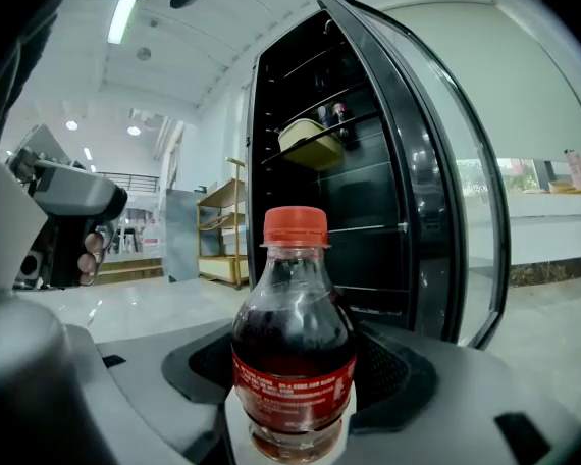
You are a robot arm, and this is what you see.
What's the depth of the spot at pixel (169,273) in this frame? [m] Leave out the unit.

1.105

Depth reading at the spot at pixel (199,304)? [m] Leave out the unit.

0.639

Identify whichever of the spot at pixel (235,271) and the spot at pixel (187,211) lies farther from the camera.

spot at pixel (187,211)

